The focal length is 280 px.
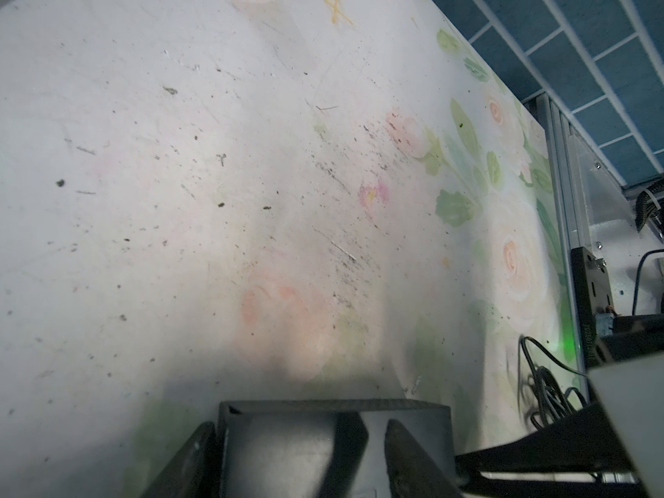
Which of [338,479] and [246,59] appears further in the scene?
[246,59]

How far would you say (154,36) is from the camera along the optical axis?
0.119m

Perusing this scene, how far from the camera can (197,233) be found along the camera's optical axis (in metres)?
0.107

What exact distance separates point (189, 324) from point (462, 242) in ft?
0.655

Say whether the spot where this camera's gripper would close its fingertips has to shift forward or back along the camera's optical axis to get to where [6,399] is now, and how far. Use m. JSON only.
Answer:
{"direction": "back", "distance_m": 0.026}

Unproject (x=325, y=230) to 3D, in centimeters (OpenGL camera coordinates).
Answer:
(-0.5, 0.8, -14.7)

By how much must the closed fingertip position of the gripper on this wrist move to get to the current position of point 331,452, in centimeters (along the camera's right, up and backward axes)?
(1.2, -0.4, 0.2)

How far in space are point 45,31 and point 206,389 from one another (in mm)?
134

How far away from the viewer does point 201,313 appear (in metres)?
0.100

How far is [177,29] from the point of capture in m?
0.127

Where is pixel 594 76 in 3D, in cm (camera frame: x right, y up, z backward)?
(33.3, 20.6, -42.5)

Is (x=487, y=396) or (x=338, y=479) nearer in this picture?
(x=338, y=479)

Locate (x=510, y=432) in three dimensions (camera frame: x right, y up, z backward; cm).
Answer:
(12.1, -11.8, -20.0)

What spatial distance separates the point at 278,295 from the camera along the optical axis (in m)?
0.121

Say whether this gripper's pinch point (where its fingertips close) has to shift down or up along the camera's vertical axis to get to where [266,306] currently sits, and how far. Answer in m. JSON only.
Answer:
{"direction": "up", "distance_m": 0.035}

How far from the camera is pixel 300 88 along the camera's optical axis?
0.164m

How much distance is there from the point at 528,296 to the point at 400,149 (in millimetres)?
172

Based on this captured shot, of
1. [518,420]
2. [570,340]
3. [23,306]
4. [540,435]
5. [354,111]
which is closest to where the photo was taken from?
[23,306]

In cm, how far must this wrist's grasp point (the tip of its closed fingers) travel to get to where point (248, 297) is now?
5.1

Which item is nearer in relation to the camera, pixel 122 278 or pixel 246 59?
pixel 122 278

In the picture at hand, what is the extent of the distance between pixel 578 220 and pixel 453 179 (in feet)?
0.830

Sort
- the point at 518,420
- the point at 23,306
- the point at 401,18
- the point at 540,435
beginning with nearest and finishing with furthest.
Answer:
the point at 23,306
the point at 540,435
the point at 518,420
the point at 401,18

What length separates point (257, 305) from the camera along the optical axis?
114 millimetres

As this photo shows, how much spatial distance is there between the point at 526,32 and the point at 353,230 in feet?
1.280

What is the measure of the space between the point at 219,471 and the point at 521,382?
0.764 ft

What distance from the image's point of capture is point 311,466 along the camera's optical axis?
8.1 cm

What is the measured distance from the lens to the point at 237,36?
14.7cm
